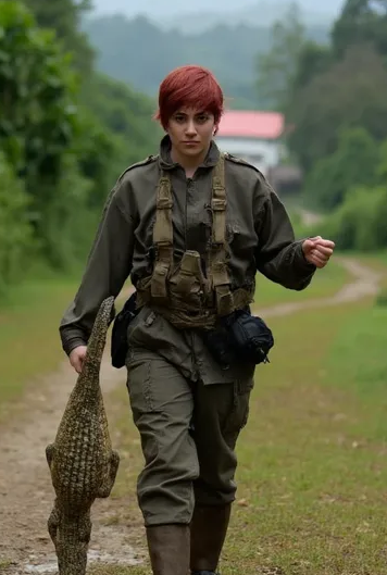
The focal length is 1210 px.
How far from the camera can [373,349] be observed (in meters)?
14.9

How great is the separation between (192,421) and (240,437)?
441 centimetres

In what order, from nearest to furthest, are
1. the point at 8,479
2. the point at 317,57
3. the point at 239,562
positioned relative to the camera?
the point at 239,562, the point at 8,479, the point at 317,57

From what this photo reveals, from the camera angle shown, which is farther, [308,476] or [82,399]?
[308,476]

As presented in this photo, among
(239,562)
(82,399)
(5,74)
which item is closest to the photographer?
(82,399)

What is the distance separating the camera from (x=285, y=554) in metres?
5.54

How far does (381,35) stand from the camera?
61.7 metres

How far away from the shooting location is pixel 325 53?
6603cm

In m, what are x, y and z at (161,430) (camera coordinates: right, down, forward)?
(-0.12, 0.54, 4.52)

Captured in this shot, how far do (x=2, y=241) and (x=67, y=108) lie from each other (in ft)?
21.6

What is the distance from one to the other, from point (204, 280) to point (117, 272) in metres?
0.41

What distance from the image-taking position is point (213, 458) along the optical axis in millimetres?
4758

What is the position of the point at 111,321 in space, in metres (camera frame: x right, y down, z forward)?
(-0.32, 0.13, 4.67)

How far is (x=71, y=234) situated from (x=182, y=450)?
27.7 metres

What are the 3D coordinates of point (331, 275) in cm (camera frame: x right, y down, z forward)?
(392, -34, 3463)

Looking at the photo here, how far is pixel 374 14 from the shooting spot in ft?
212

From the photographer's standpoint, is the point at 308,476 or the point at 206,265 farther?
the point at 308,476

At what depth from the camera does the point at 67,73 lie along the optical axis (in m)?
25.6

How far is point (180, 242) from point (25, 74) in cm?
1961

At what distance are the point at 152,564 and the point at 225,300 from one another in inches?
40.2

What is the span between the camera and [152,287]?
460 centimetres

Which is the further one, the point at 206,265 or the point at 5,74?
the point at 5,74

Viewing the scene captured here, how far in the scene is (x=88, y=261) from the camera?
4833mm
